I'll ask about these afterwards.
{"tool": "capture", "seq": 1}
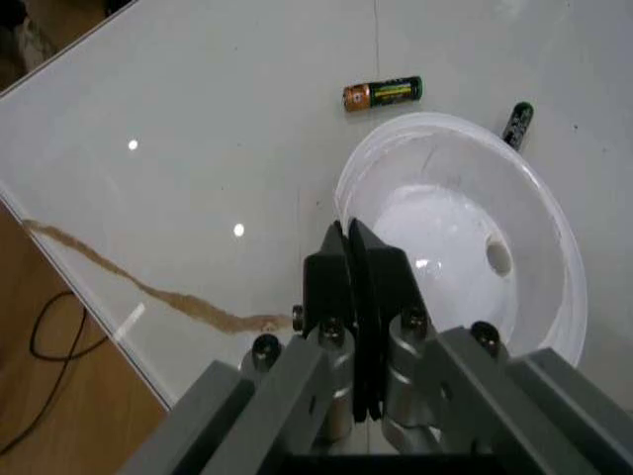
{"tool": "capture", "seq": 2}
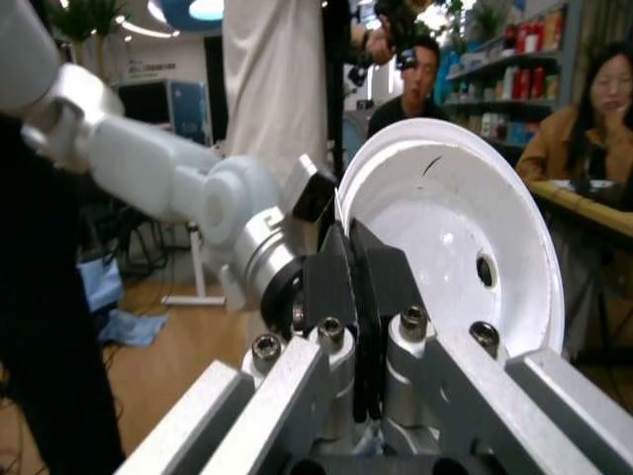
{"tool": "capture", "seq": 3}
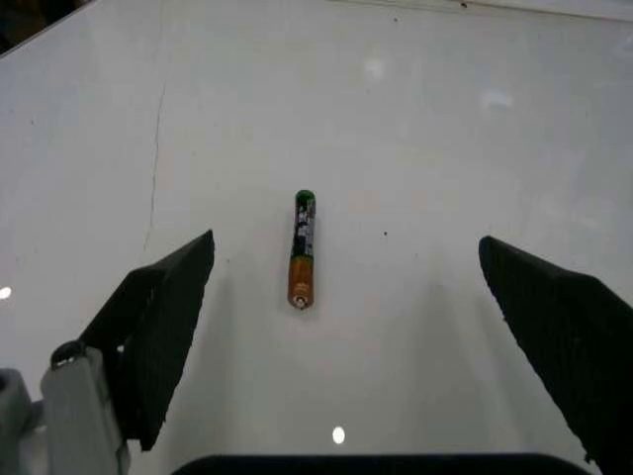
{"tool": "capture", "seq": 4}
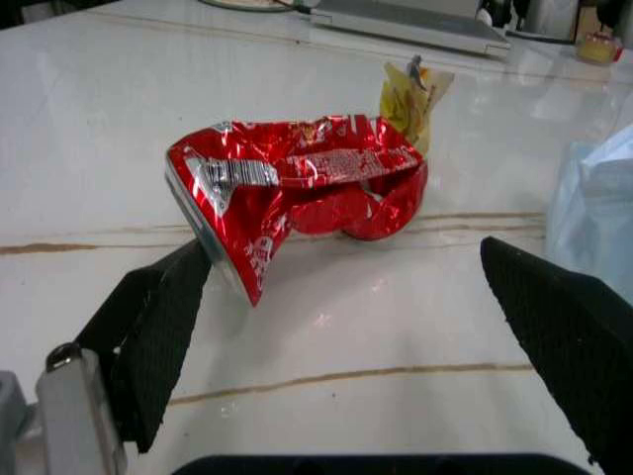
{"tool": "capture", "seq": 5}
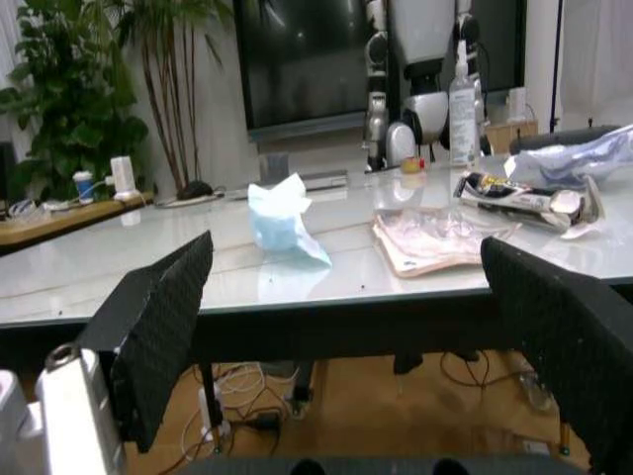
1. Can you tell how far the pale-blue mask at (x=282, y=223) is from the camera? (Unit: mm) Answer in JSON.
{"value_mm": 347}
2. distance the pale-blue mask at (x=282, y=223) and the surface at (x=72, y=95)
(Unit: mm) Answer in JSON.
{"value_mm": 2782}
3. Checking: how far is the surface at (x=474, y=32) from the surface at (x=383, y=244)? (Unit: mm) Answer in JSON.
{"value_mm": 963}
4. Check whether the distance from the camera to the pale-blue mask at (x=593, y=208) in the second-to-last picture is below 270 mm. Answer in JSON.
{"value": true}
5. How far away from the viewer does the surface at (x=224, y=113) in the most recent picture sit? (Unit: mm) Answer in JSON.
{"value_mm": 2751}
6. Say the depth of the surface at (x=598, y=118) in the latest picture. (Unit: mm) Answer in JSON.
{"value_mm": 1604}
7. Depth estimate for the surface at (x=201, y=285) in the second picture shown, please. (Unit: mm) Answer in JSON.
{"value_mm": 2559}
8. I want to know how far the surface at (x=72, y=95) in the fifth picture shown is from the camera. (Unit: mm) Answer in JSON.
{"value_mm": 2359}
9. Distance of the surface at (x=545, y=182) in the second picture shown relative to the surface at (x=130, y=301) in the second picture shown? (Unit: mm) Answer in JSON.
{"value_mm": 2888}
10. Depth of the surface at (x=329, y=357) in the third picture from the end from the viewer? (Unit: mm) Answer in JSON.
{"value_mm": 119}
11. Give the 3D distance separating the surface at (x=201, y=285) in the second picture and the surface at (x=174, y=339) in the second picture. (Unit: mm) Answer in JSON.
{"value_mm": 455}
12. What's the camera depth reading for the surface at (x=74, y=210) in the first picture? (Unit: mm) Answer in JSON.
{"value_mm": 157}
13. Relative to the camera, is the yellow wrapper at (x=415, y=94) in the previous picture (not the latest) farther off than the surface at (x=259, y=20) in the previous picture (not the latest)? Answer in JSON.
{"value": false}
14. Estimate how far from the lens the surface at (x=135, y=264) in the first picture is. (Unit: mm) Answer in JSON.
{"value_mm": 145}
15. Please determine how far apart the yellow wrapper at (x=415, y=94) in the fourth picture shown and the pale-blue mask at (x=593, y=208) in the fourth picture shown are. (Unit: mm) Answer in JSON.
{"value_mm": 108}
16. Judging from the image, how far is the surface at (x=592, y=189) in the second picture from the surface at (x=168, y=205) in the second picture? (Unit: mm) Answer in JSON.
{"value_mm": 1524}
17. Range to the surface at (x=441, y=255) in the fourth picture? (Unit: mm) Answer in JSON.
{"value_mm": 188}
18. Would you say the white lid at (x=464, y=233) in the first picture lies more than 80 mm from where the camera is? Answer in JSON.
{"value": true}
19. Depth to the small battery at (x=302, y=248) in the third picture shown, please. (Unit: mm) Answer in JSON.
{"value_mm": 130}
